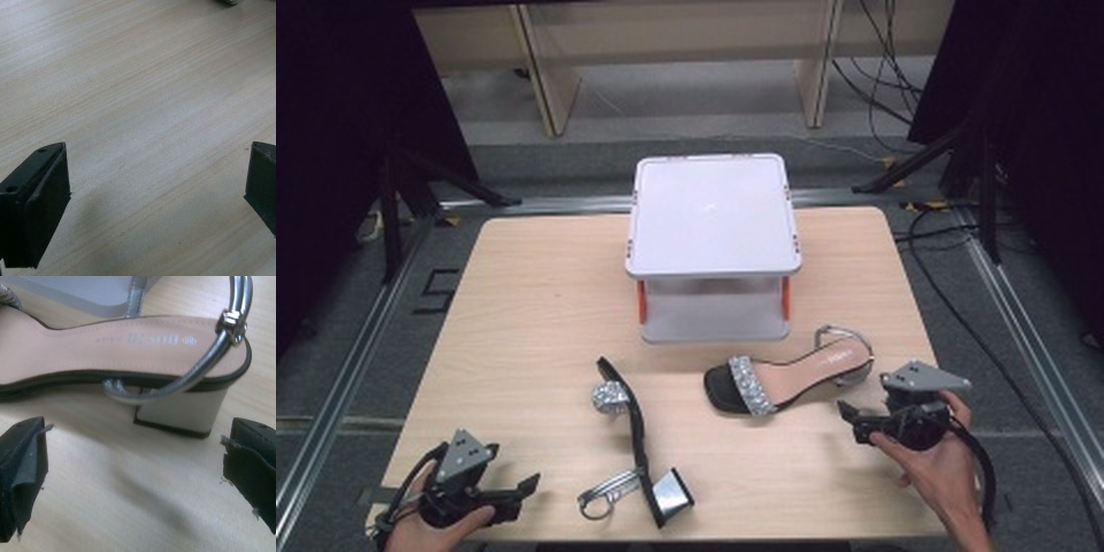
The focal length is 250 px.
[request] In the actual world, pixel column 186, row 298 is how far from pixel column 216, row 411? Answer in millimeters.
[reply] roughly 145 millimeters
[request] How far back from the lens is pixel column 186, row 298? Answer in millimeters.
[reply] roughly 245 millimeters
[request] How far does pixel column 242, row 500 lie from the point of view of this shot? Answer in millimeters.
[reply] roughly 144 millimeters
